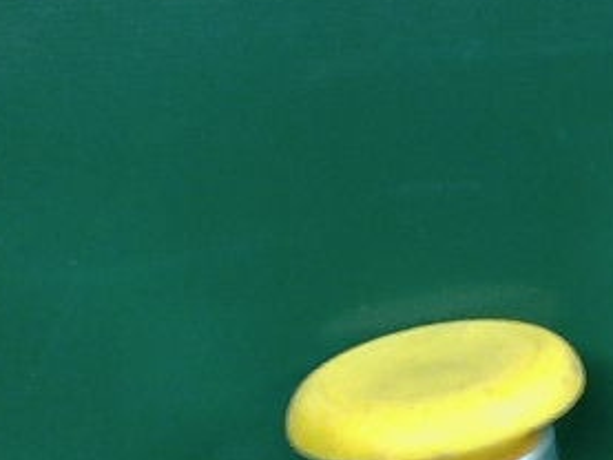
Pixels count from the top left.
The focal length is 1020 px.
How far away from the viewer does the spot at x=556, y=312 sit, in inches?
Approximately 5.7 in.

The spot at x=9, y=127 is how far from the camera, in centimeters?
The depth is 15.2 cm.

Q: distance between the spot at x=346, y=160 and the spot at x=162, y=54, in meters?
It's about 0.029 m.

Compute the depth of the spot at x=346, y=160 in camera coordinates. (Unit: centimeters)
It's about 14.5 cm away.

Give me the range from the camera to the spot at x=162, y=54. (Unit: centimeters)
It's about 14.7 cm away.

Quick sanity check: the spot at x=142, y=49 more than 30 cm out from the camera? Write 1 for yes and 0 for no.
0

